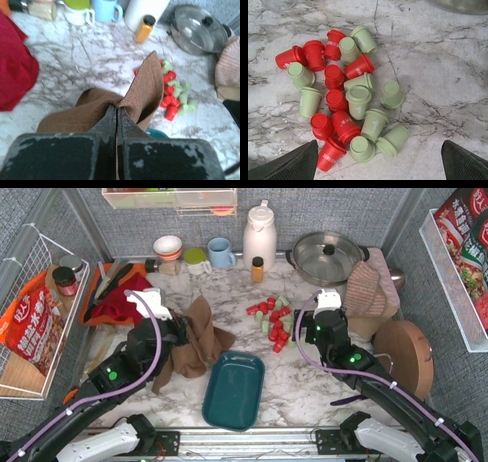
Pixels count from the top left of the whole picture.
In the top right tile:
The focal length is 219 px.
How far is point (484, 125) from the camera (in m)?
0.337
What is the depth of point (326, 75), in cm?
32.4
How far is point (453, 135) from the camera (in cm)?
33.4
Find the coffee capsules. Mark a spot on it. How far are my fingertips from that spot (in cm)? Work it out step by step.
Where the fingertips would meet: pixel (374, 147), depth ≈ 14.9 cm
Coffee capsules: pixel (343, 105), depth ≈ 31.8 cm
Ahead = object depth − fingertip depth = 31.8 − 14.9 = 16.9 cm
Right of the fingertips ≈ -5.2 cm
Down from the fingertips ≈ -4.0 cm
Total distance = √(ahead² + right² + down²) = √(16.9² + (-5.2)² + (-4.0)²) = 18.1 cm
